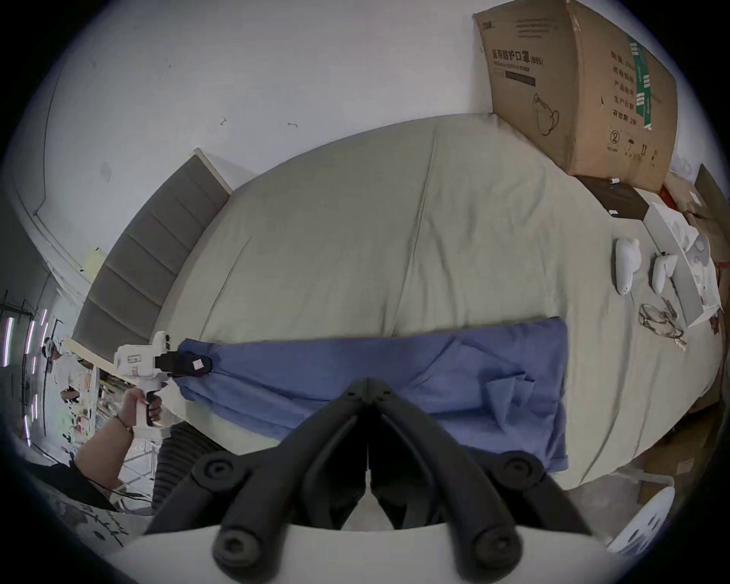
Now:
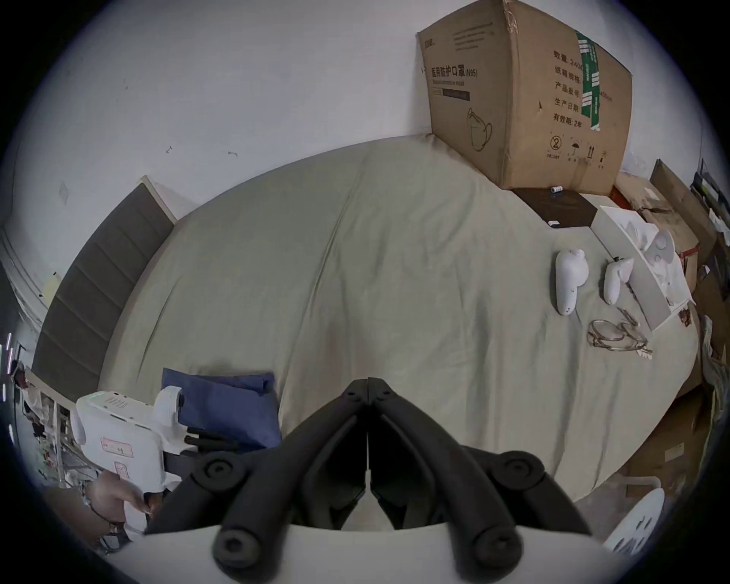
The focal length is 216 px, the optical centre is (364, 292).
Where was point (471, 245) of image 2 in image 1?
[548, 222]
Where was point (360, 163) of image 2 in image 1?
[430, 137]
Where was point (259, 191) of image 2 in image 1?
[326, 160]
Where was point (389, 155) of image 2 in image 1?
[458, 131]
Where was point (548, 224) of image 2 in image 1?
[608, 212]
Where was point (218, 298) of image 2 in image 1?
[300, 257]
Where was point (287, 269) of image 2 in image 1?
[378, 231]
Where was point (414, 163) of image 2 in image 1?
[484, 141]
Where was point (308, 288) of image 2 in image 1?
[404, 248]
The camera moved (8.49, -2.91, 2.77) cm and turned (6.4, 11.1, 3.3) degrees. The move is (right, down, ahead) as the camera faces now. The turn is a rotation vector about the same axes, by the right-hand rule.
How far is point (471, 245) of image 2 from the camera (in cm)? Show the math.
Match in image 1: (548, 222)
Lens distortion: too large to triangulate
Depth ≈ 32.9 cm
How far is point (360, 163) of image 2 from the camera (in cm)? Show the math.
Match in image 1: (430, 137)
Lens distortion: too large to triangulate
Depth ≈ 64.1 cm
